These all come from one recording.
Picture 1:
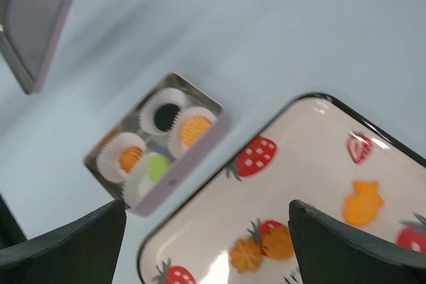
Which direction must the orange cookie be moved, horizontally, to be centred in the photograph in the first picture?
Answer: left
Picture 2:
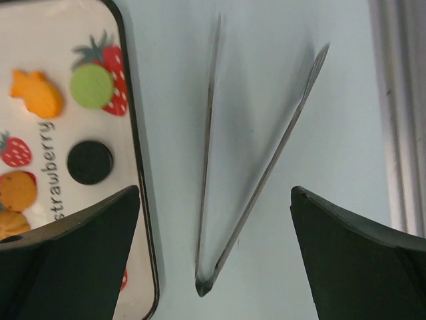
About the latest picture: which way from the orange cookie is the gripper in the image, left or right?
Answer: right
